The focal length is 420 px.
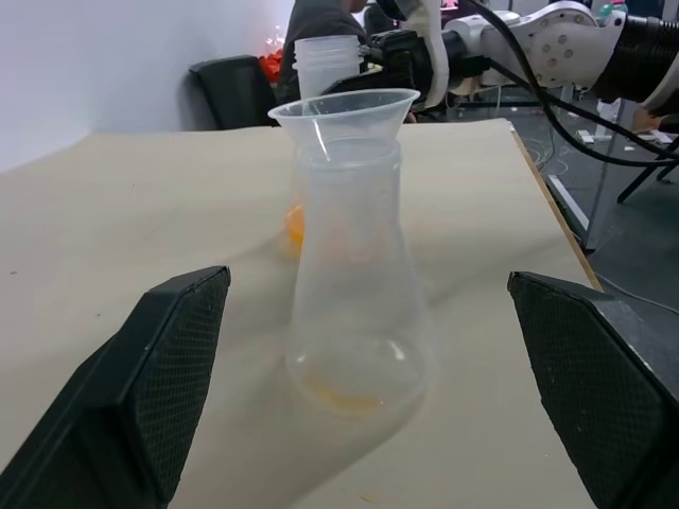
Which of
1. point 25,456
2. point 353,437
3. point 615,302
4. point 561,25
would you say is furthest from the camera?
point 561,25

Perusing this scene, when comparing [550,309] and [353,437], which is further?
[353,437]

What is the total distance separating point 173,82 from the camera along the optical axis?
896 millimetres

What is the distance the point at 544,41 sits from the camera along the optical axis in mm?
304

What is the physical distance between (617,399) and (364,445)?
0.149 metres

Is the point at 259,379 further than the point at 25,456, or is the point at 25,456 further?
the point at 259,379

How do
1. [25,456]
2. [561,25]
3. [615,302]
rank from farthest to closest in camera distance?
[561,25], [615,302], [25,456]

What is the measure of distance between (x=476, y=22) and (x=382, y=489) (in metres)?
0.321

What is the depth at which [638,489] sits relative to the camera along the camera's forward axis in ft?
0.200

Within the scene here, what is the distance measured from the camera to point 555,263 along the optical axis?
0.319m

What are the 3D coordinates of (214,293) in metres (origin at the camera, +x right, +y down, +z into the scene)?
(-0.028, 0.008, 0.092)

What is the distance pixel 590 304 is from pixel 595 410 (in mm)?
18

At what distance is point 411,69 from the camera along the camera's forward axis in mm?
287

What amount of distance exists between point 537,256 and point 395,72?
0.178 m

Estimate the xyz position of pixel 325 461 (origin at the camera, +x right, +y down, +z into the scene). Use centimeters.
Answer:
(-0.7, 9.3, 18.8)

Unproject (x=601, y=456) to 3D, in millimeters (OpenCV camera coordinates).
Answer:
(43, 33, 68)

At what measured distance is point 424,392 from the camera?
0.706 feet

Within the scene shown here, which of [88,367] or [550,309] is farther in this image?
[550,309]

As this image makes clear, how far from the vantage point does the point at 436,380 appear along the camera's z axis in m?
0.222

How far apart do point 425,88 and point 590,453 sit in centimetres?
27.7

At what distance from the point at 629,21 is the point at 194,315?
0.362m

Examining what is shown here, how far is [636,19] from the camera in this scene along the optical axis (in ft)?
0.960

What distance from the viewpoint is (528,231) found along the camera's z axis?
361 millimetres
